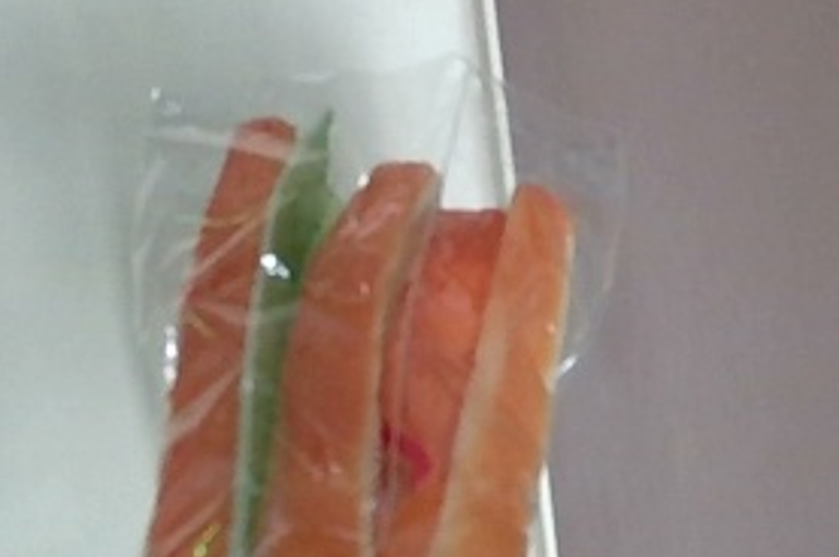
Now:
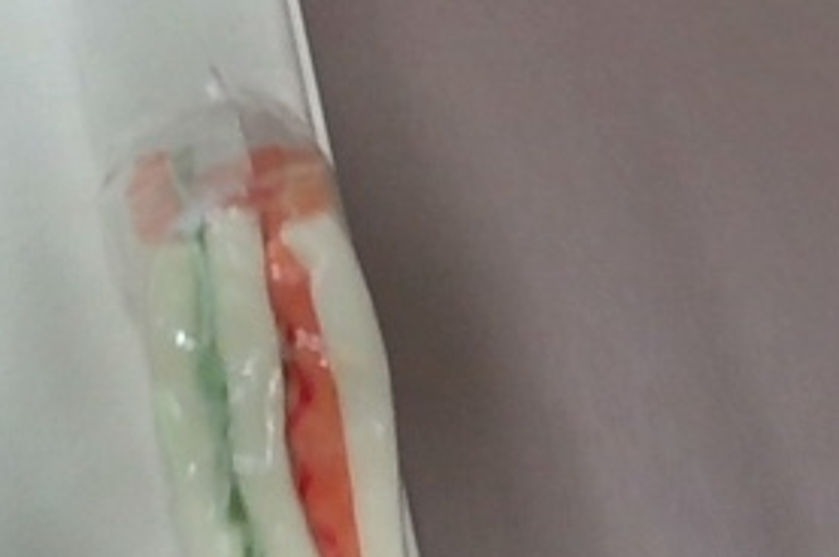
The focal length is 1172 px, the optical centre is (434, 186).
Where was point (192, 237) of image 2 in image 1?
moved
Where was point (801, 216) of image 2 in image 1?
out of view
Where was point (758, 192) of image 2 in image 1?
out of view
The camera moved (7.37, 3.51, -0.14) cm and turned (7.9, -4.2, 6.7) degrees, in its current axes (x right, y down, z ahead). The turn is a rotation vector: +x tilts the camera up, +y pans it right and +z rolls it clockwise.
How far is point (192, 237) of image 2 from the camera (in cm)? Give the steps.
Match in image 1: it moved, so can't triangulate
Depth by eye: about 25.3 cm
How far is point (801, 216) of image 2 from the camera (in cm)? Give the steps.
Match in image 1: out of view, so can't triangulate
Depth by eye: about 33.3 cm
